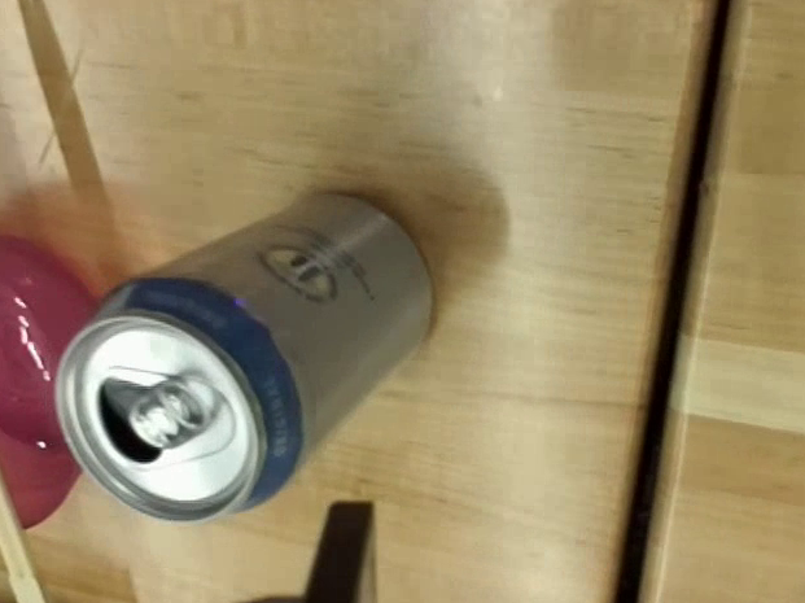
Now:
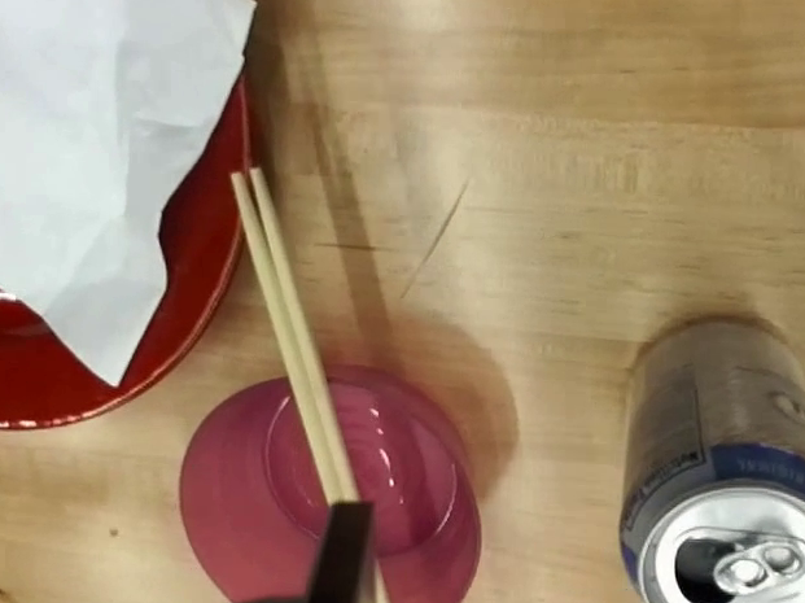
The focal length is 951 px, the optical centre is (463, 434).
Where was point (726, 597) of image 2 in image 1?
[151, 450]
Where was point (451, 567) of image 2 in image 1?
hidden
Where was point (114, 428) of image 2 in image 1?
out of view
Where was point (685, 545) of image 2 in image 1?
[103, 386]
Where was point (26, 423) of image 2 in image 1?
out of view
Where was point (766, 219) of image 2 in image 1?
[375, 82]
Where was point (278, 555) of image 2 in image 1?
out of view
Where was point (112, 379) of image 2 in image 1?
out of view
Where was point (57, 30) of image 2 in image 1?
out of view
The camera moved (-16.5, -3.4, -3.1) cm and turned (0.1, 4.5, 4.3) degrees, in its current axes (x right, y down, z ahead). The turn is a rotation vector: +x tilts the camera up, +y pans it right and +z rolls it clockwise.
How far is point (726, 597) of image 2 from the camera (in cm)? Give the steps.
In image 1: (151, 450)
Lens distortion: small
Corrected for the turn = (151, 450) rotated by (-0.1, -4.5, -4.3) degrees = (68, 479)
Shift in x = 68 - 726 = -658 px
Pixels from centre = 68 - 463 = -395 px
Depth = (focal length × move right - pixels from centre × move ahead) / shift = (951 × (-16.5) - (-395) × (-3.1)) / (-658) = (-15691.5 - 1224.5) / (-658) = -16916 / (-658) = 25.7 cm
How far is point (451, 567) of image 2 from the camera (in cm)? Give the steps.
In image 1: hidden, so can't triangulate
Depth ≈ 38.0 cm
